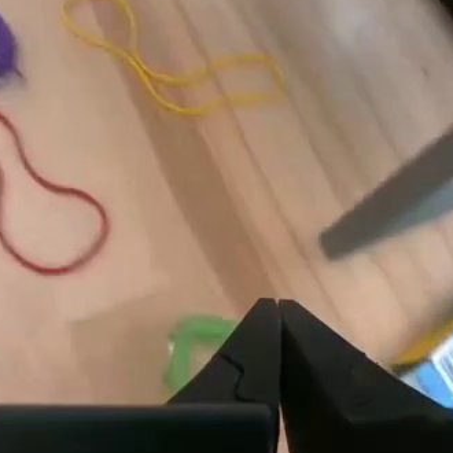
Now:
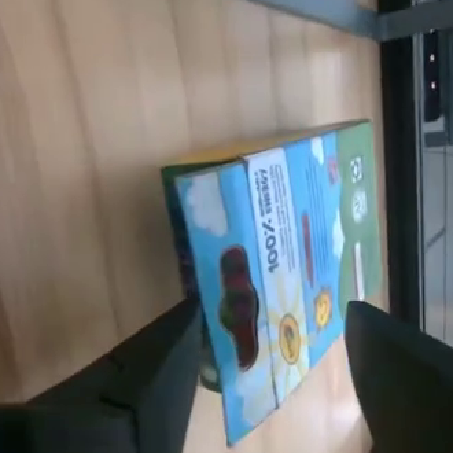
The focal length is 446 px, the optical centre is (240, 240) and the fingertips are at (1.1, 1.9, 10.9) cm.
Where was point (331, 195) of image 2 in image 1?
out of view
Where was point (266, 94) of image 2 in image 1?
[450, 264]
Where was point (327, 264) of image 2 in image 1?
out of view
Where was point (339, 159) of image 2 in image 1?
out of view
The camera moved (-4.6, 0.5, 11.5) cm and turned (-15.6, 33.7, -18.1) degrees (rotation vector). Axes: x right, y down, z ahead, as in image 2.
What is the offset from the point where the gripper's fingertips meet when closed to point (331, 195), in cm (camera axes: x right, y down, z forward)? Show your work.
Same point in image 1: out of view, so can't triangulate
Estimated depth ≈ 13.7 cm
Right of the camera = (x − centre x) × depth / focal length = (331 − 240) × 13.7 / 446 = 2.8 cm
Down from the camera = (y − centre y) × depth / focal length = (195 − 240) × 13.7 / 446 = -1.4 cm
Offset = (right, down, depth) − fingertips = (2.8, -1.4, 13.7) − (1.1, 1.9, 10.9) = (1.7, -3.3, 2.8) cm
Between the fingers? no
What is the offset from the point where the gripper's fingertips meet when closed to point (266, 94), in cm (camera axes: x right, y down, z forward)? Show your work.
Same point in image 1: (450, 264)
Lens distortion: small
Without the rotation = (450, 264) rotated by (15.6, -33.7, 18.1) degrees = (179, 162)
Disparity in x = 179 − 266 = -87 px
Pixels from centre = 179 − 240 = -61 px
Depth = (focal length × move right − pixels from centre × move ahead) / disparity = (446 × (-4.6) − (-61) × 11.5) / (-87) = (-2051.6 − (-701.5)) / (-87) = -1350.1 / (-87) = 15.5 cm
Right of the camera = (x − centre x) × depth / focal length = (266 − 240) × 15.5 / 446 = 0.9 cm
Down from the camera = (y − centre y) × depth / focal length = (94 − 240) × 15.5 / 446 = -5.1 cm
Offset = (right, down, depth) − fingertips = (0.9, -5.1, 15.5) − (1.1, 1.9, 10.9) = (-0.2, -7.0, 4.6) cm
Between the fingers? no
